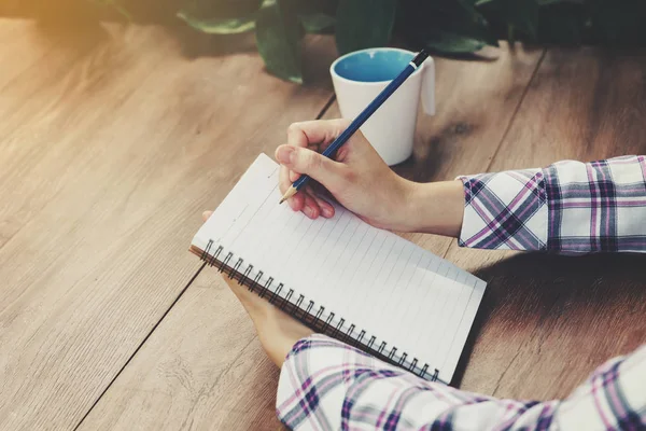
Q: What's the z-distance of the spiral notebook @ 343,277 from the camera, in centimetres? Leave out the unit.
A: 72.7
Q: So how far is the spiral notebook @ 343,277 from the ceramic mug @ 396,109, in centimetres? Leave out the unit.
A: 18.5
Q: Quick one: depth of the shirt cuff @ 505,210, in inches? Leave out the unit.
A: 30.1
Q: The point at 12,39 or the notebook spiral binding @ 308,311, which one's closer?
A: notebook spiral binding @ 308,311
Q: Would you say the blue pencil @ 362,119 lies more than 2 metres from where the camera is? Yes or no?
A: No
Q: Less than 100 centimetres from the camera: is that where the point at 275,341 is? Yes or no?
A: Yes
